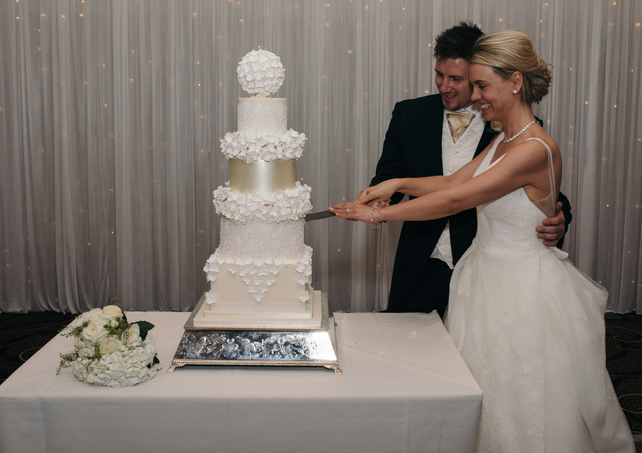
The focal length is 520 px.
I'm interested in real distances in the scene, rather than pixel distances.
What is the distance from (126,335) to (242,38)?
3.11 m

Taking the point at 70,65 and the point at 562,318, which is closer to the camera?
the point at 562,318

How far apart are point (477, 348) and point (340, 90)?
283 centimetres

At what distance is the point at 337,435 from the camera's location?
1.71 metres

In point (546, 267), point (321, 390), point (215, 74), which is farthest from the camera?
point (215, 74)

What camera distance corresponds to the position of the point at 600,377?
1.99 meters

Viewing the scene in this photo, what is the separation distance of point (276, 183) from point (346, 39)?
270cm

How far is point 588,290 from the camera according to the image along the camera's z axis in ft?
7.02

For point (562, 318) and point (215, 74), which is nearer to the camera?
point (562, 318)

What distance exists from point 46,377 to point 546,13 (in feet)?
14.3

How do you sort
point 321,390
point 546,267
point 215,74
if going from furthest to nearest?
point 215,74, point 546,267, point 321,390

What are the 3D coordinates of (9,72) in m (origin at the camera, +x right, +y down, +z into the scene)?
(-2.55, -1.26, 4.31)

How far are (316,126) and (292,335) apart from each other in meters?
2.73

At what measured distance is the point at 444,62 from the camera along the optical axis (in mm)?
2484

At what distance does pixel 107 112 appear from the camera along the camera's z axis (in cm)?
439

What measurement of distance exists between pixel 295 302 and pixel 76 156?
323cm

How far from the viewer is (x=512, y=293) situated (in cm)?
205

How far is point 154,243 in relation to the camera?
455 cm

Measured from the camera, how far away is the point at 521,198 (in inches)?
83.2

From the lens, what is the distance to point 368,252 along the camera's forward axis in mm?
4578

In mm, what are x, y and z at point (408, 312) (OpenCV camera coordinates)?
(429, 422, 2568)

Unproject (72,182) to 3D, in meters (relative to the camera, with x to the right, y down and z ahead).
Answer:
(-2.11, -0.37, 4.46)
